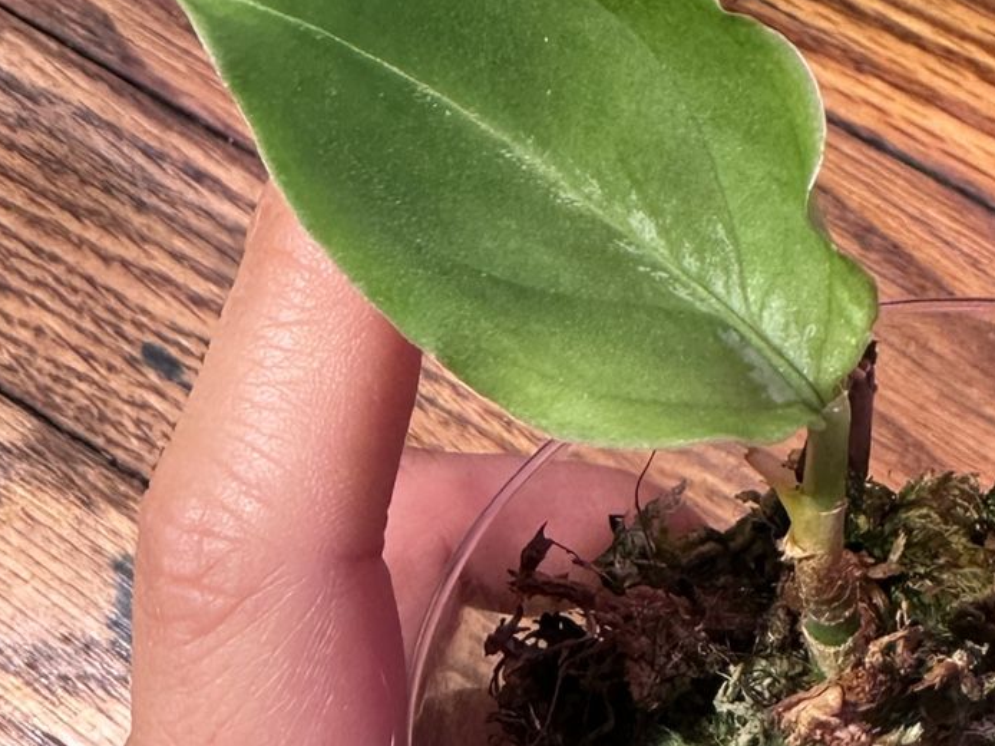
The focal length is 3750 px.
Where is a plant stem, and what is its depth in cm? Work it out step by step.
Position in the image: (825, 538)
Opposite edges: (825, 676), (839, 395)
Size in pixels = sqrt((839 - 825)^2 + (676 - 395)^2) = 281 px
Actual size: about 2.1 cm
Depth = focal length * actual size / size in pixels = 3750 * 2.1 / 281 = 28.0 cm
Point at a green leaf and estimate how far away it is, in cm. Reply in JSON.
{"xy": [549, 162], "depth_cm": 27.2}
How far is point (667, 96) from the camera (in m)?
0.273
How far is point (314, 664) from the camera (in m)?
0.302
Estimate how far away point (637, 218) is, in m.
0.274
